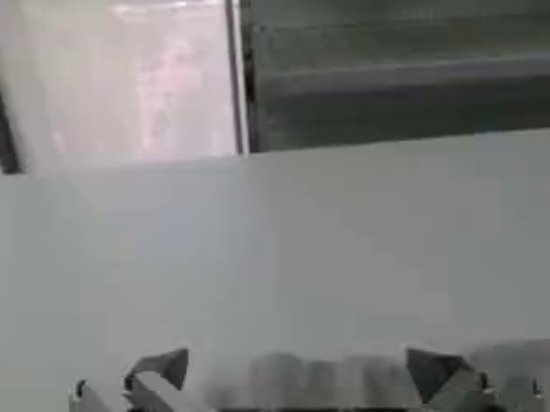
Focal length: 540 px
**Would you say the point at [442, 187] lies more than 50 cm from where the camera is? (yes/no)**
no

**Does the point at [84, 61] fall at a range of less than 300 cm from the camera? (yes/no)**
yes

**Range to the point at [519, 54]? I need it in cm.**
103.0 cm

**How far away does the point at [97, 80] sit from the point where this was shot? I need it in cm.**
158.0 cm

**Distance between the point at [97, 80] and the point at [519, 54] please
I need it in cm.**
112.6 cm

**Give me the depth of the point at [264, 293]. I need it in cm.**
28.3 cm

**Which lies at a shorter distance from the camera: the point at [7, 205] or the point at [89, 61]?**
the point at [7, 205]

